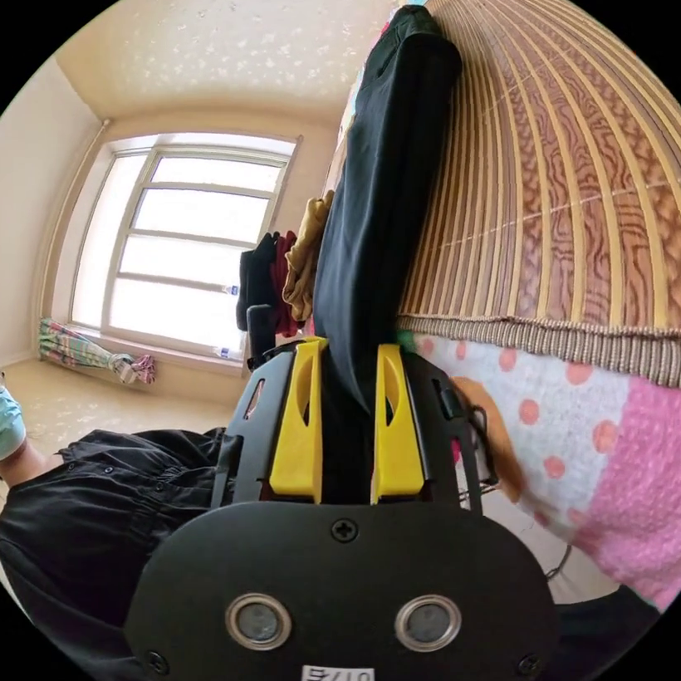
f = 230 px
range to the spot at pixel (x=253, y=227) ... 158 centimetres
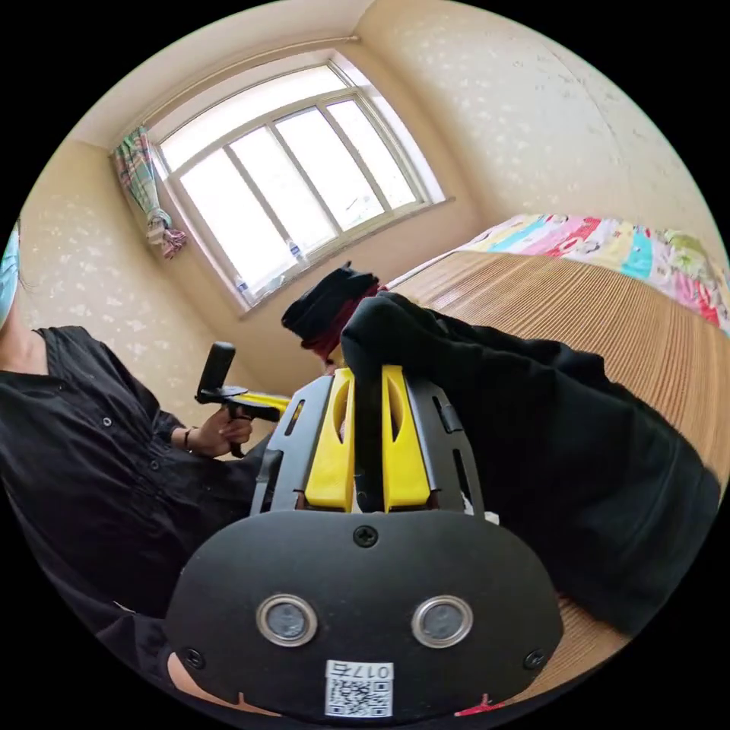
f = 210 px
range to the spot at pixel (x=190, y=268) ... 100 centimetres
